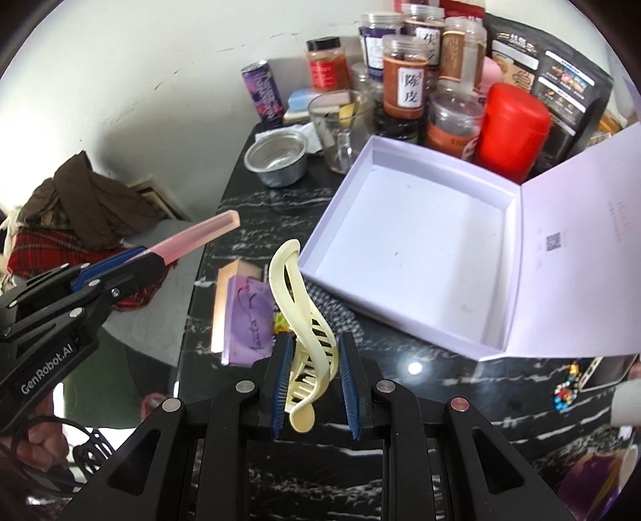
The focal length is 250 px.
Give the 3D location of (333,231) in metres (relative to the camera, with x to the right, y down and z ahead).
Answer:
(0.021, -0.050, 0.297)

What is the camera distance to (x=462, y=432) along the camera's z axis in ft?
0.165

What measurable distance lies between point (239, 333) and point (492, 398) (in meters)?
0.281

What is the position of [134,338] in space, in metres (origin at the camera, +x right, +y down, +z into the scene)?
(-0.574, 0.208, 0.609)

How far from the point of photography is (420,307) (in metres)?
0.252

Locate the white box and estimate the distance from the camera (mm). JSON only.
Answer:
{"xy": [421, 245], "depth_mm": 280}

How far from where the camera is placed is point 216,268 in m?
0.330

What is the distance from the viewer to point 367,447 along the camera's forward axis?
8.10 inches

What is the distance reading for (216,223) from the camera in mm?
161

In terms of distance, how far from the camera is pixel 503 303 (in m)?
0.199

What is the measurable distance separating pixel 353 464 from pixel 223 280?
0.251 metres

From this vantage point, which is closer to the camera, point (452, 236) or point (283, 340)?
point (283, 340)

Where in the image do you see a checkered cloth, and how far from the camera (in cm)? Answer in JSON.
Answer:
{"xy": [337, 309], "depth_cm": 24.1}

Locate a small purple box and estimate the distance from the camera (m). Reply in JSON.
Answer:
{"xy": [248, 317], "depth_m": 0.235}

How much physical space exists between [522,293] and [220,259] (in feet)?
1.214

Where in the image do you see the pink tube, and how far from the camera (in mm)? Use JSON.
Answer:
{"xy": [200, 237], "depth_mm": 151}

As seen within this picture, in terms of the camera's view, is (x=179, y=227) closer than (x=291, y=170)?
No

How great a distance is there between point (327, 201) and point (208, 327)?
0.236 meters

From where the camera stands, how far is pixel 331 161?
1.106ft

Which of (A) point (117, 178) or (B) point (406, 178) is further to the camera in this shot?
(A) point (117, 178)

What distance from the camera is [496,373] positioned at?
20.5 centimetres
